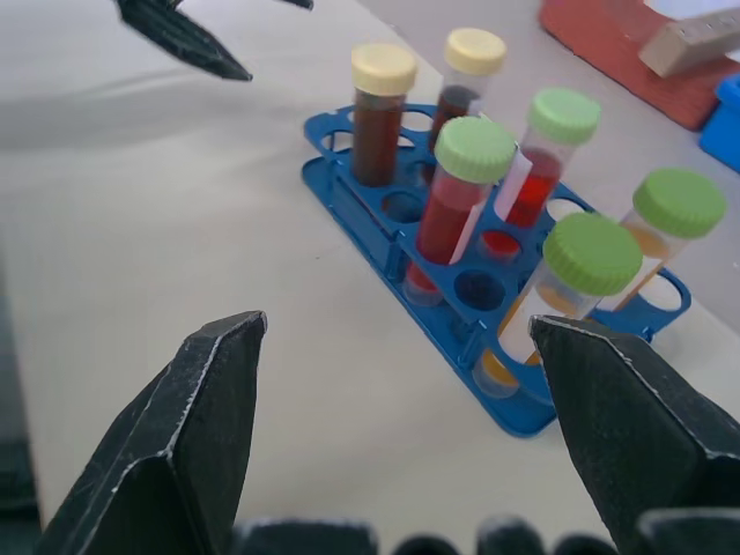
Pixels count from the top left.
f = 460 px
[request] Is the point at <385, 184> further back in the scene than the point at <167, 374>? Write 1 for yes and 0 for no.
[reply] 1
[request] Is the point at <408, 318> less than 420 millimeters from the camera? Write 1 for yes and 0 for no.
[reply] 1
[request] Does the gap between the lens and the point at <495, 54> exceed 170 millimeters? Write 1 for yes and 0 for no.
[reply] 1
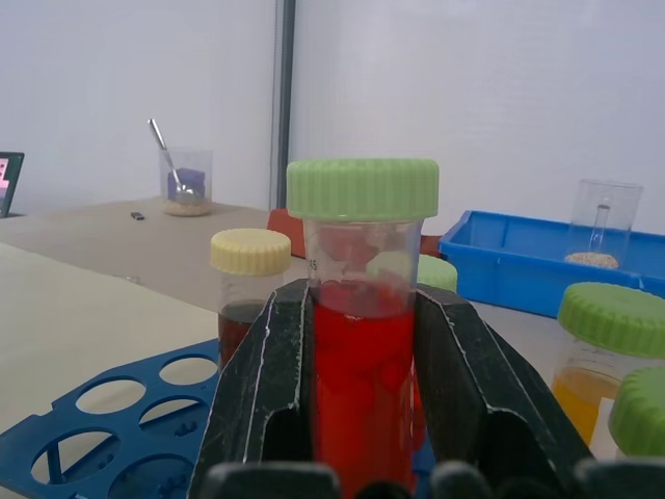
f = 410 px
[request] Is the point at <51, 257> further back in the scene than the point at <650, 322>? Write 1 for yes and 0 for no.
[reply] 1
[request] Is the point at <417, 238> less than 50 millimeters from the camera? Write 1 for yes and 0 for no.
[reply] 0
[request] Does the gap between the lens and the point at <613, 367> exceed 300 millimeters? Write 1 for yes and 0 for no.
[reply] 0
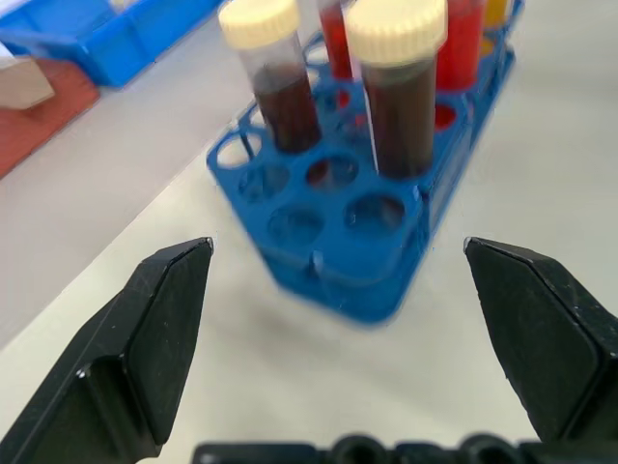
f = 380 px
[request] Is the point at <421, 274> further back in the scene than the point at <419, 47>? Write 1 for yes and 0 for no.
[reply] 1
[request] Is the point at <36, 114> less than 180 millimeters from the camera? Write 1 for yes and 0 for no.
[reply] 0
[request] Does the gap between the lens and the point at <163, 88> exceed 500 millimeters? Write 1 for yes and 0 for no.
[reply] 0
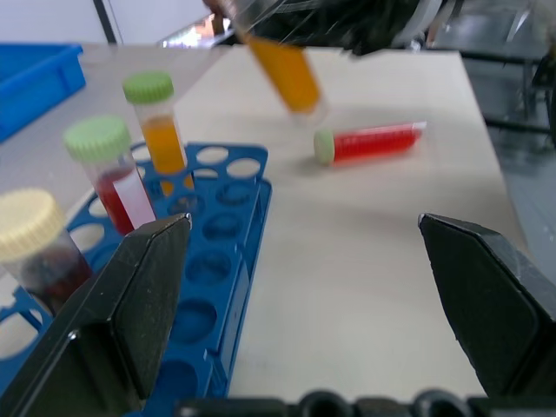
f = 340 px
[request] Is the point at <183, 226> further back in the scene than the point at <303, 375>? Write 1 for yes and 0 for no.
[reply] 0
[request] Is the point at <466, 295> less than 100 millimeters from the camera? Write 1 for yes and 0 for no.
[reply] 1
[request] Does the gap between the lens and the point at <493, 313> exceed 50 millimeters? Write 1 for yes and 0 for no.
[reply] 1
